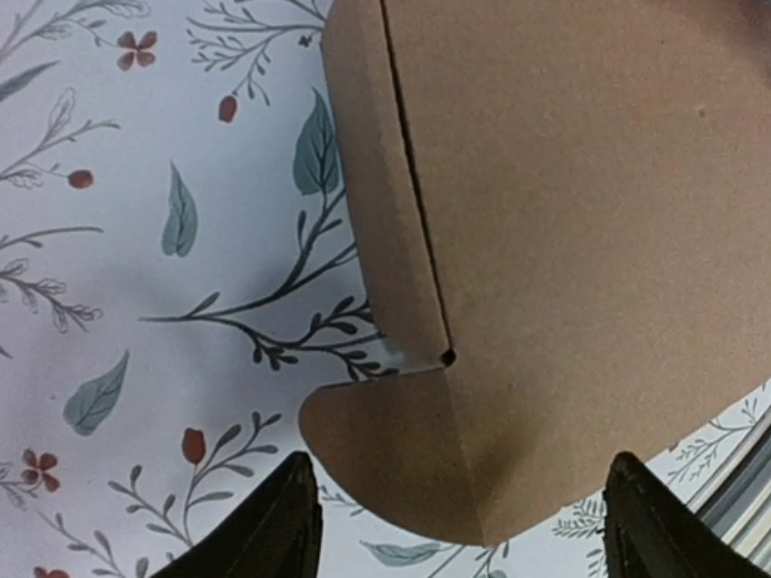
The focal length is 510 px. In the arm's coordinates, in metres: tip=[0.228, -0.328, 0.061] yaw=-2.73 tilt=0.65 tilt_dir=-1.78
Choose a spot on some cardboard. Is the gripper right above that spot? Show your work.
Cardboard: at (581, 173)
Spot straight below the gripper: (445, 466)
Error right in the picture ≈ 0.036 m
Error up in the picture ≈ 0.066 m
Picture right, in the arm's axes = (cos(yaw), sin(yaw)) = (cos(-2.73), sin(-2.73)) = (-0.916, -0.400)
Picture up, in the arm's axes = (-sin(yaw), cos(yaw)) = (0.400, -0.916)
Move = error right * picture right + error up * picture up = 0.036 * (-0.916, -0.400) + 0.066 * (0.400, -0.916) = (-0.007, -0.075) m
New position = tip + move = (0.228, -0.328) + (-0.007, -0.075) = (0.221, -0.403) m
Length of the move = sqrt((-0.007)^2 + (-0.075)^2) = 0.075 m
Lined up (within 0.02 m)? 0.075 >= 0.02, so no
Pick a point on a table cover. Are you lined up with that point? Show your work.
Table cover: at (176, 284)
Spot straight below the gripper: (445, 466)
Error right in the picture ≈ -0.061 m
Error up in the picture ≈ 0.037 m
Picture right, in the arm's axes = (cos(yaw), sin(yaw)) = (cos(-2.73), sin(-2.73)) = (-0.916, -0.400)
Picture up, in the arm's axes = (-sin(yaw), cos(yaw)) = (0.400, -0.916)
Move = error right * picture right + error up * picture up = -0.061 * (-0.916, -0.400) + 0.037 * (0.400, -0.916) = (0.071, -0.009) m
New position = tip + move = (0.228, -0.328) + (0.071, -0.009) = (0.299, -0.337) m
Length of the move = sqrt(0.071^2 + (-0.009)^2) = 0.072 m
Lined up (within 0.02 m)? 0.072 >= 0.02, so no
